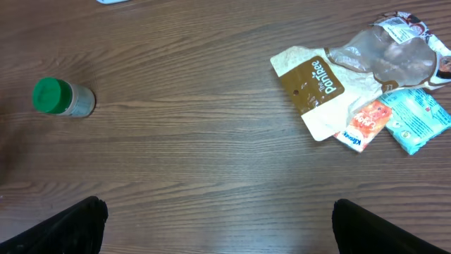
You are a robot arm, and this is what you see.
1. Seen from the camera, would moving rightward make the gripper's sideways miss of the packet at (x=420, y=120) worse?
no
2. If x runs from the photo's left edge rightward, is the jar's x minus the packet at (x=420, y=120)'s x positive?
no
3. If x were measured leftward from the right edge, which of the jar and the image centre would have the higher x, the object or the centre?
the object
